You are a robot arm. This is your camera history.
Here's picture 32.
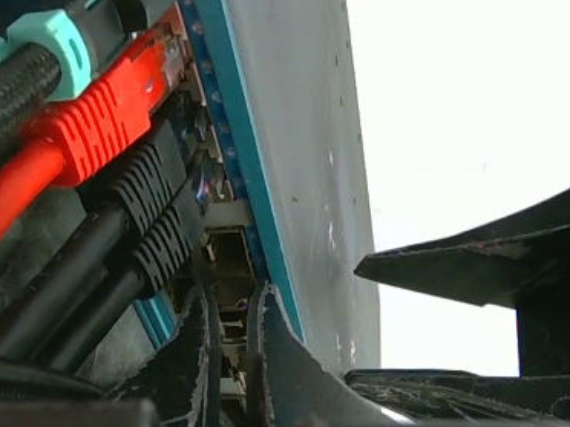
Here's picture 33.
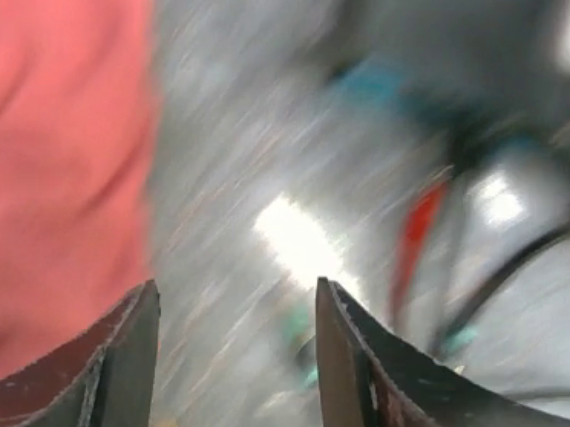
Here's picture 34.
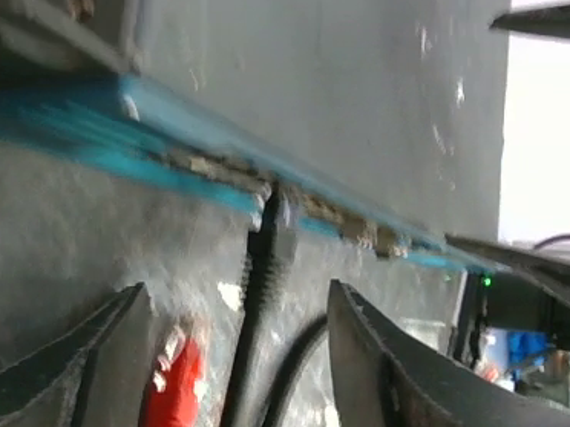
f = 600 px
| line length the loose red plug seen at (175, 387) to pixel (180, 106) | 3 in |
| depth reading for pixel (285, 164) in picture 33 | 12 in |
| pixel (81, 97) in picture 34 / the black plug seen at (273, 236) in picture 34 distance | 3 in |
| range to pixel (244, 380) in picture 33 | 12 in |
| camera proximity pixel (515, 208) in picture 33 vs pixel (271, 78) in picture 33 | pixel (271, 78) in picture 33 |
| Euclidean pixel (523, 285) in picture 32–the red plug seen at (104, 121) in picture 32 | 9 in |
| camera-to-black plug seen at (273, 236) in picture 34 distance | 6 in |
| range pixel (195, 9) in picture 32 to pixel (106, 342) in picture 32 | 3 in |
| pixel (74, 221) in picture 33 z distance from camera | 10 in |
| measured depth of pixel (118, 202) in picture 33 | 10 in |
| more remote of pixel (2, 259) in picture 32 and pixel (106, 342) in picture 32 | pixel (106, 342) in picture 32 |
